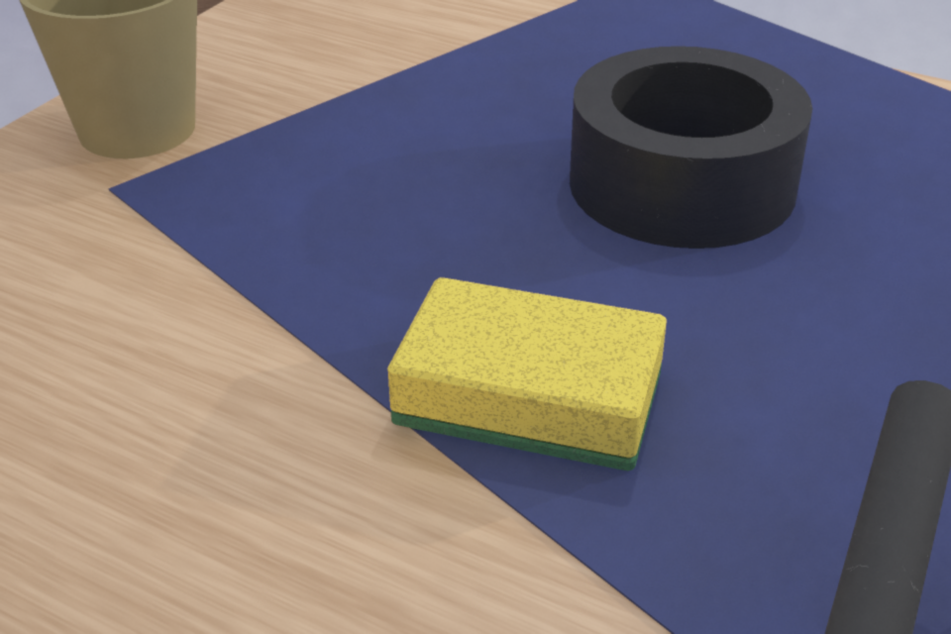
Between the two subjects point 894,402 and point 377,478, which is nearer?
point 894,402

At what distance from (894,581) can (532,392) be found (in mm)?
151

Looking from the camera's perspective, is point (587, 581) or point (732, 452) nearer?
point (587, 581)

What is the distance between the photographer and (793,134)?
555mm

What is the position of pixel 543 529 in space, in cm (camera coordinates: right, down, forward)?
(2.4, 7.5, 43.2)

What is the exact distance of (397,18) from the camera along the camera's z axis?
0.773 m

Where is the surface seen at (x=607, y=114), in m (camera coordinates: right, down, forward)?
(0.061, -0.094, 0.571)

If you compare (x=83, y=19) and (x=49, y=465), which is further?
(x=83, y=19)

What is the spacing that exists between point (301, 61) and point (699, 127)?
0.243 metres

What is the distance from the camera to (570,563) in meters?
0.422

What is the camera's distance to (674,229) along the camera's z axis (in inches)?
22.17

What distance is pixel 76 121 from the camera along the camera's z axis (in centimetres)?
63.1

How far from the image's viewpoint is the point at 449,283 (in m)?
0.498

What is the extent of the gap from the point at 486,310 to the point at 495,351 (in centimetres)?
2.5

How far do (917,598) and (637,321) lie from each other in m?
0.169

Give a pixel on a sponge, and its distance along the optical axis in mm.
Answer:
(529,372), 454 mm

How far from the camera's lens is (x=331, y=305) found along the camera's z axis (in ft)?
1.758

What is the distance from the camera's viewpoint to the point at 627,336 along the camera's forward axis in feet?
1.545
